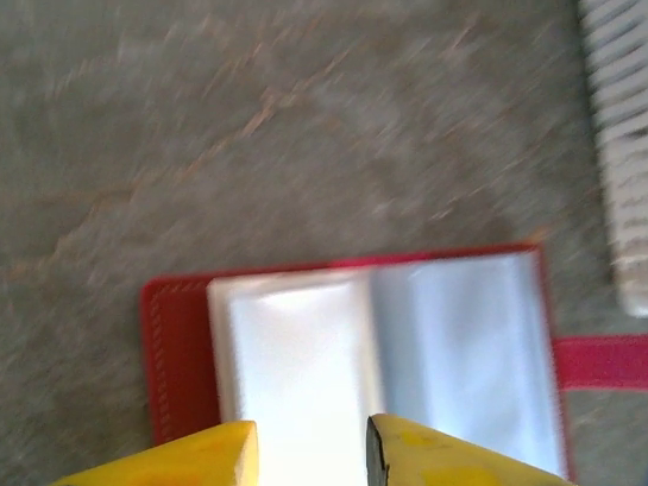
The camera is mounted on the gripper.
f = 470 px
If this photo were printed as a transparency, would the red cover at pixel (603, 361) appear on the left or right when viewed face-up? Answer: Right
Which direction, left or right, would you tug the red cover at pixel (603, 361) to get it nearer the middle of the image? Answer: Left
